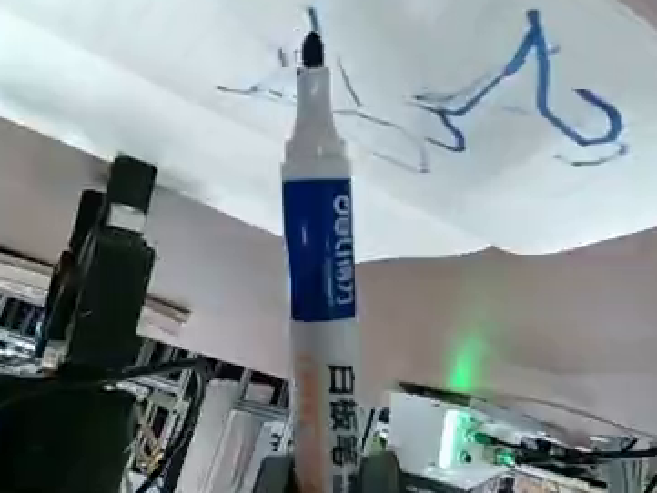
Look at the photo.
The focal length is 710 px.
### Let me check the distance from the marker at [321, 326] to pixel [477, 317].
36.3 cm

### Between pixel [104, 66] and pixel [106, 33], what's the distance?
2.6 cm

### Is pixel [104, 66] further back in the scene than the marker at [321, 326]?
Yes

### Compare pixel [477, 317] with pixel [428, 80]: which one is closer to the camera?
Pixel [428, 80]

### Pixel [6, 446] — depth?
32.9 cm

